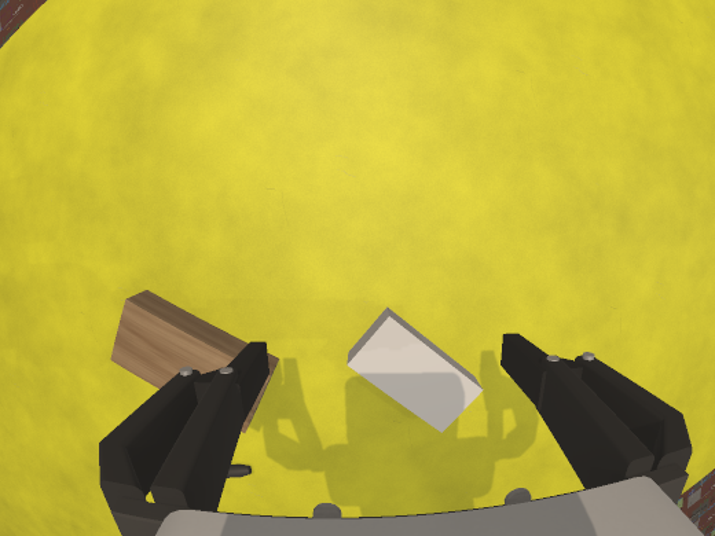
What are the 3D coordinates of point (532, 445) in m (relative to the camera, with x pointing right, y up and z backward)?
(0.115, -0.116, -0.227)

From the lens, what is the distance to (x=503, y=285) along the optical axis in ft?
0.692

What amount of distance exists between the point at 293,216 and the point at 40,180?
0.179m

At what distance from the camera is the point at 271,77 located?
0.640 ft

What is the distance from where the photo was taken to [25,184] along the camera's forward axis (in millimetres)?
205

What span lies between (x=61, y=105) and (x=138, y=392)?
196mm

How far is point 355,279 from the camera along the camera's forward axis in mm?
212

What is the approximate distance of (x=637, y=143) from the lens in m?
0.196

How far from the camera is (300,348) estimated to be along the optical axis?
21.8 centimetres

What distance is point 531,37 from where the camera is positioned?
0.188 metres

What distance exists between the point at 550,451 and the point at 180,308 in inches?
9.95

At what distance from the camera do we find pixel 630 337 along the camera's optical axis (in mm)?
215

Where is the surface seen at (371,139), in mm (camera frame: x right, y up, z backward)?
(7, 66, -200)

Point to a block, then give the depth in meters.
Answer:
(413, 371), 0.200 meters

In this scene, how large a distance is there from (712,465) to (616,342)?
211 millimetres
